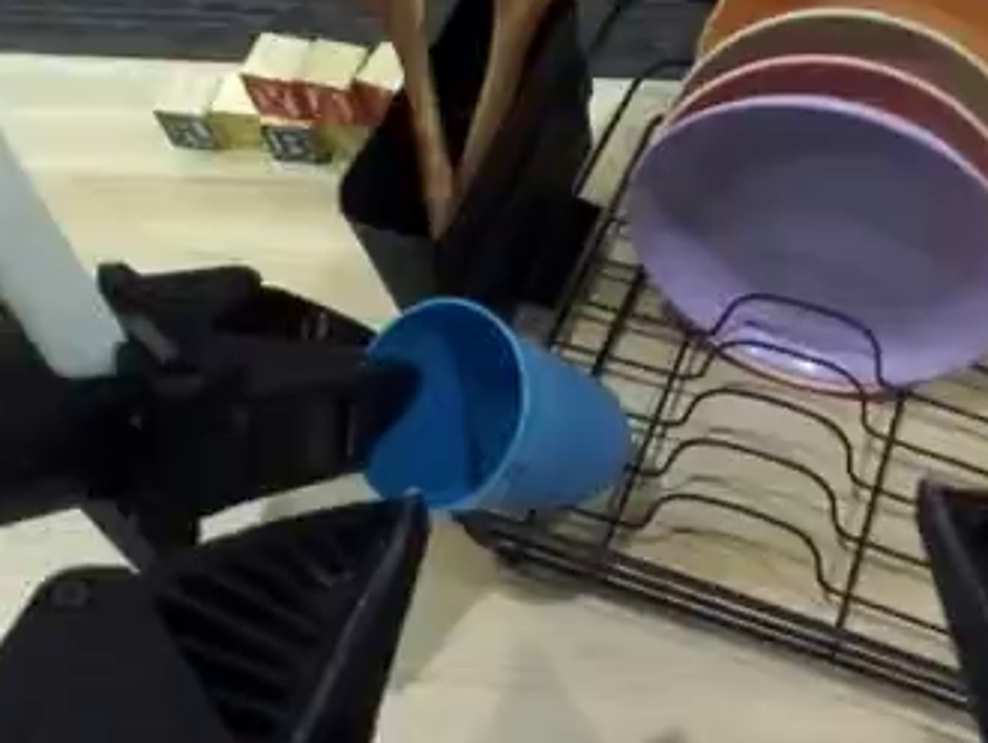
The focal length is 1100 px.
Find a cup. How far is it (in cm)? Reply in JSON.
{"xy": [534, 411], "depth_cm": 36.6}
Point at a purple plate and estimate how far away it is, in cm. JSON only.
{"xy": [827, 235], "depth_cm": 48.3}
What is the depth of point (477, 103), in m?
0.517
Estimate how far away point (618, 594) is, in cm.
50.0
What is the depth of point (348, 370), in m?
0.333
